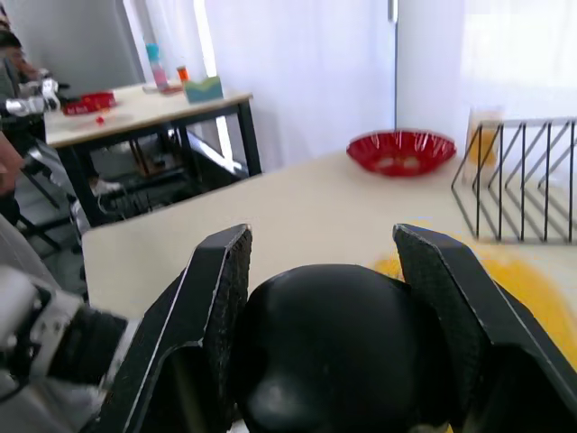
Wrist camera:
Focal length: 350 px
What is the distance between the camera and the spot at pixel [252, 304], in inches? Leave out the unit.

3

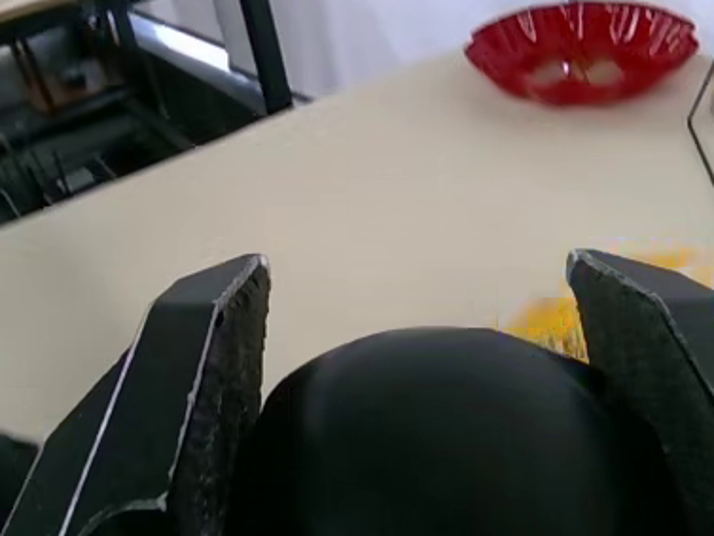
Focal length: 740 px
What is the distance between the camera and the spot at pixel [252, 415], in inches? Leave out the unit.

3

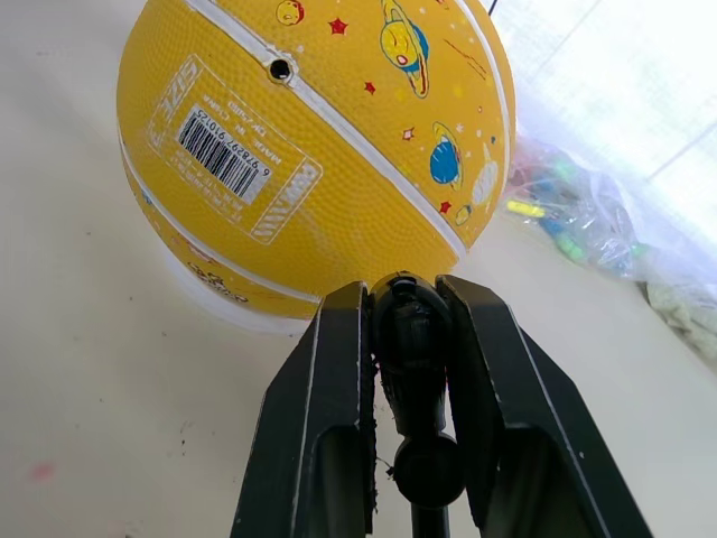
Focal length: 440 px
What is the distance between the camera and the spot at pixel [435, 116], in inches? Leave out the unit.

5

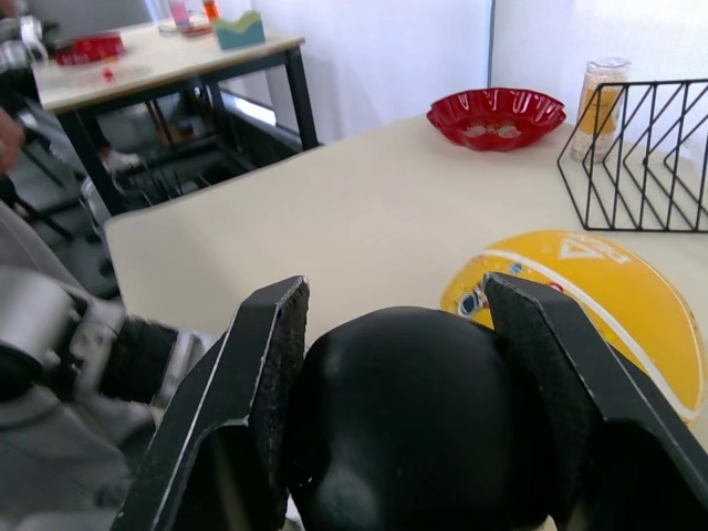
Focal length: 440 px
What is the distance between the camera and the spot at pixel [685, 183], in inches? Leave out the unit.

23

